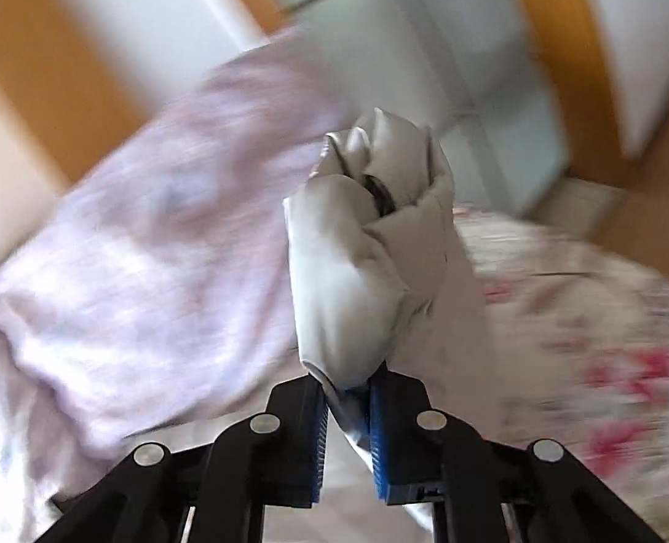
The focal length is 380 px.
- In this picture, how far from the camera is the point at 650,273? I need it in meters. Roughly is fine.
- 0.22 m, roughly.
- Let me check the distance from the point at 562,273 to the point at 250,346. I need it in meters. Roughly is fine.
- 0.31 m or so.
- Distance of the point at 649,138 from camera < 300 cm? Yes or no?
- yes
